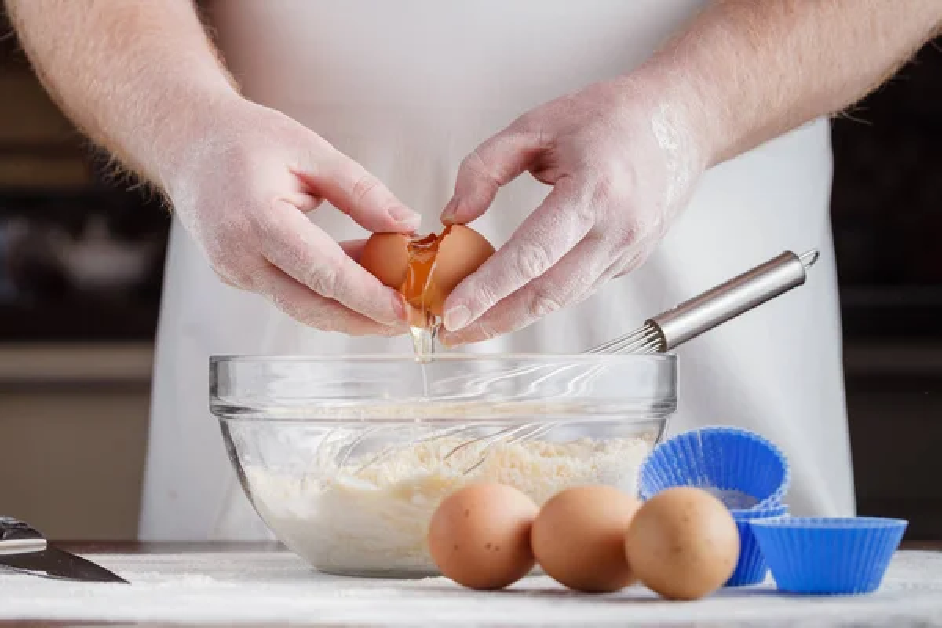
Q: Can you estimate how long the bowl rim near x=454, y=357 is?
A: about 21.0 cm
Q: Can you estimate how long the raw egg near x=426, y=264 is?
A: about 6.2 cm
Q: Can you estimate how long the glass mixing bowl near x=424, y=440 is?
A: about 20.6 cm
Q: Could you tell me the width of the raw egg near x=426, y=264?
A: about 4.1 cm
